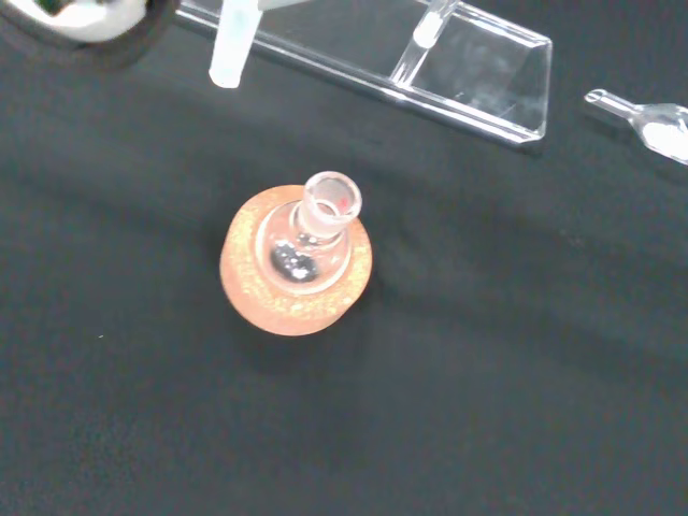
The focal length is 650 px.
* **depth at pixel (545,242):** 43.3 centimetres
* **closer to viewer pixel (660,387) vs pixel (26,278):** pixel (26,278)
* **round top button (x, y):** round top button not visible
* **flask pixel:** (314,228)
